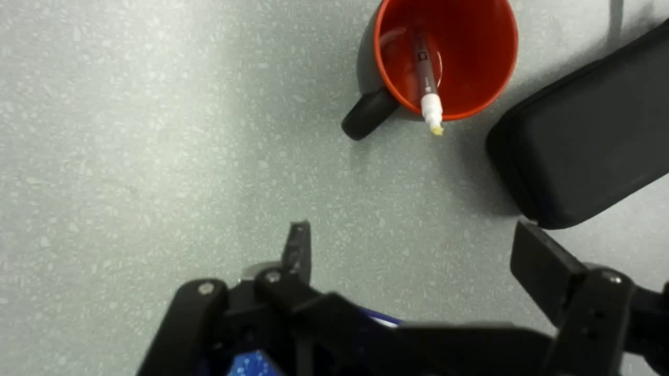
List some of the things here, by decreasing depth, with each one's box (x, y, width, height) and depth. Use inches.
black case: [487, 21, 182, 208], 10.8 in
red mug: [342, 0, 176, 140], 10.2 in
white tipped marker: [413, 32, 31, 104], 8.2 in

